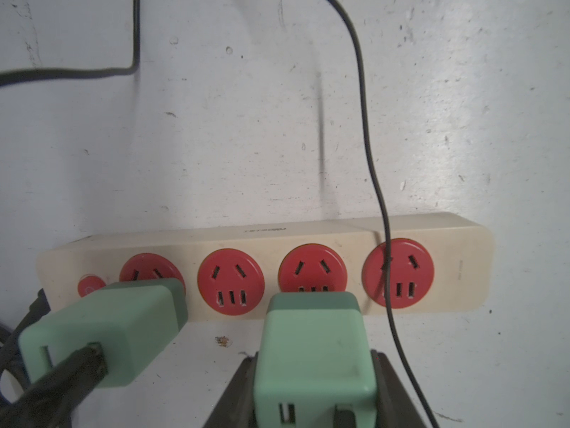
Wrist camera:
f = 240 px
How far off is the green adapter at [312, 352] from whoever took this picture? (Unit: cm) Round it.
8 cm
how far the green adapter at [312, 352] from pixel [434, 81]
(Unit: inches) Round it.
6 in
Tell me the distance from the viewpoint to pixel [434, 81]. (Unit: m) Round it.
0.13 m
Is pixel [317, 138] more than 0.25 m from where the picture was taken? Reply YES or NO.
NO
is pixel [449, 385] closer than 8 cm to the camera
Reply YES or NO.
NO
